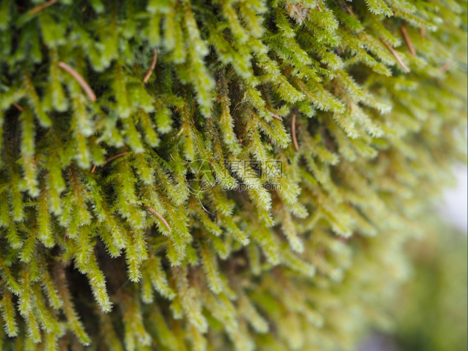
In camera coordinates, the brown pine needle located at x=78, y=80 has a depth of 9 centimeters.
